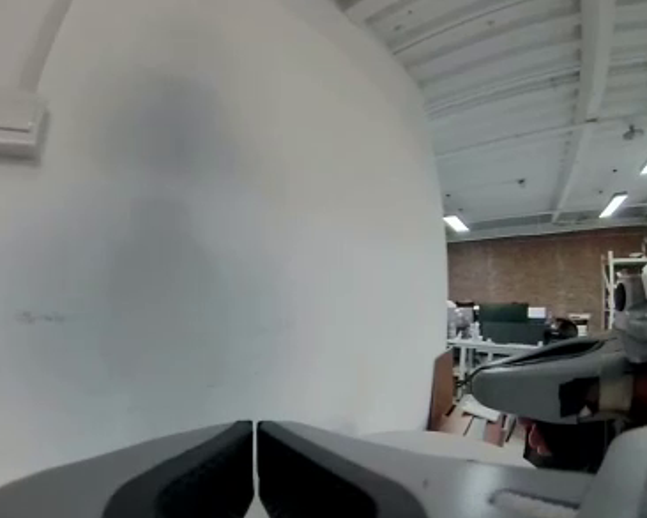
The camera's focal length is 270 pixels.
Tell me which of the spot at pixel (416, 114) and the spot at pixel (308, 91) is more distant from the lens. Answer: It's the spot at pixel (416, 114).
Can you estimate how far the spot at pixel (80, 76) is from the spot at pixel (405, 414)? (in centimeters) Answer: approx 155.9 cm
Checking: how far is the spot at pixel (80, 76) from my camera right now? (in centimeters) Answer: Around 27.2 cm.
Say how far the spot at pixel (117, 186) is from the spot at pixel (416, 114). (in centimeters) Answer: About 186.8 cm apart.
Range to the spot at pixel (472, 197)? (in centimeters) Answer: The camera is 444.9 cm from the spot at pixel (472, 197).
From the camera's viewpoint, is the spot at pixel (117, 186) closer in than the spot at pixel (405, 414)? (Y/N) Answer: Y
